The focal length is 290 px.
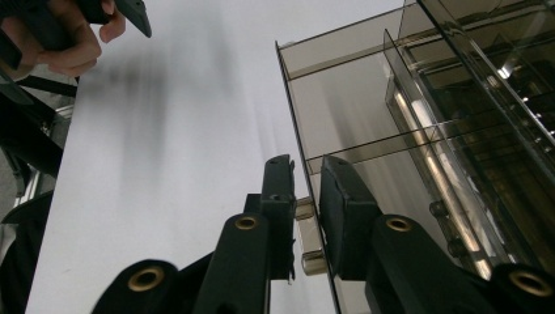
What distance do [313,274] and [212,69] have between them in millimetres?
267

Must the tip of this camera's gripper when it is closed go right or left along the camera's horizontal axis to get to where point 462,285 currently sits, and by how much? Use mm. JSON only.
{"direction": "right", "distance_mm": 24}

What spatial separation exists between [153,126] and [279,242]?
261mm

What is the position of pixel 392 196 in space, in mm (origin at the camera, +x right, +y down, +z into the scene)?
(85, 30, 210)

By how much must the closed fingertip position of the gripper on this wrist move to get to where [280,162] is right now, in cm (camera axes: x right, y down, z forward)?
(-0.8, -0.4, -1.5)

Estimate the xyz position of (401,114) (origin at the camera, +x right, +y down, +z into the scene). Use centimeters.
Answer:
(9.6, -3.3, 22.1)

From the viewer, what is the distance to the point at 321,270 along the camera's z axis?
0.101 meters

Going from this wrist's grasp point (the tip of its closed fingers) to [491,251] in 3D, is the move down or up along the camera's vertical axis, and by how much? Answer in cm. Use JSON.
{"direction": "down", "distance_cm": 4.3}

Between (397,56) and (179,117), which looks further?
(179,117)

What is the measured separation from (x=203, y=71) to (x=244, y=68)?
0.159 feet

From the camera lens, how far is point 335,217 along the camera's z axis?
0.081 metres

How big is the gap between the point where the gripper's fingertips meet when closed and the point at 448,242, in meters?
0.136

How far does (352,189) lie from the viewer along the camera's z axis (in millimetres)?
79

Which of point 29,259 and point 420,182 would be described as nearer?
point 420,182

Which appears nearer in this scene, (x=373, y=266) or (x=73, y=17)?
(x=373, y=266)

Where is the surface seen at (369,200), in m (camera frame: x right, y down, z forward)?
(0.024, 0.011, 0.073)

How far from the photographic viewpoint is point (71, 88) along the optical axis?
115.0cm

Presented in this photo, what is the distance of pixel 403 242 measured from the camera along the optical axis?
6.2cm

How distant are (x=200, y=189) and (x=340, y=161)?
0.176 meters

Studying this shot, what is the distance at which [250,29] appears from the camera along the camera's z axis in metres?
0.335

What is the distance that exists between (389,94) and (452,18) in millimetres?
94

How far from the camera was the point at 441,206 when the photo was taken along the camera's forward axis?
18.2 centimetres

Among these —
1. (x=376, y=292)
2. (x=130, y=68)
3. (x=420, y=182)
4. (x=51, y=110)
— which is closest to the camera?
(x=376, y=292)

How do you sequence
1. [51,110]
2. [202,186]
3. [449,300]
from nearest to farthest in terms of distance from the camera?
[449,300]
[202,186]
[51,110]

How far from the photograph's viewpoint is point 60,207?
271 millimetres

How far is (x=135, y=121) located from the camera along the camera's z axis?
1.001 feet

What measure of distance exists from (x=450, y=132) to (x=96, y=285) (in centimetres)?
27.8
